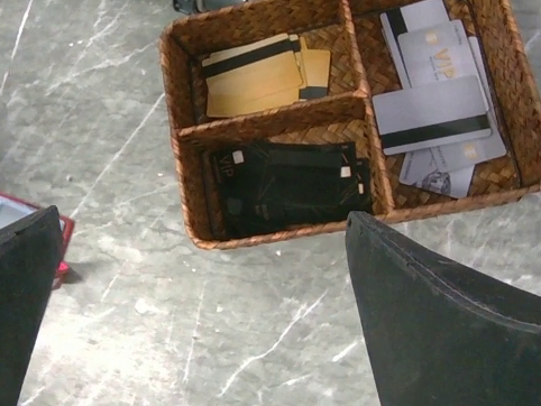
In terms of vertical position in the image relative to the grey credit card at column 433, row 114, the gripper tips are further down.
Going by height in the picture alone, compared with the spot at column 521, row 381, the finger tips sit higher.
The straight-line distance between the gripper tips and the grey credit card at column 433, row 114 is 33 cm.
